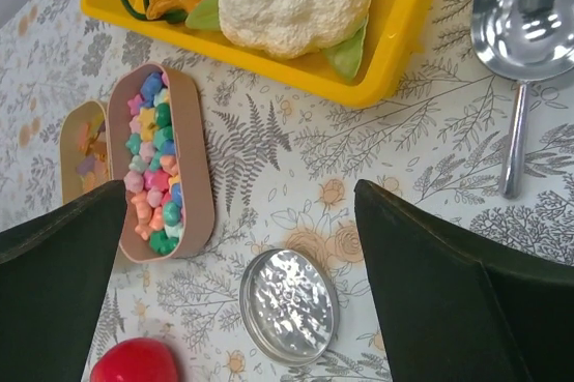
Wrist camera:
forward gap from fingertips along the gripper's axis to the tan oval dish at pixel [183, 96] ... 0.196 meters
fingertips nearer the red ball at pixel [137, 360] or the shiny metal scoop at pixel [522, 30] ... the shiny metal scoop
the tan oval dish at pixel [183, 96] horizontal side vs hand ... left
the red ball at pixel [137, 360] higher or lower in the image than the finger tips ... lower
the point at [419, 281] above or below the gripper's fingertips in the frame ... below
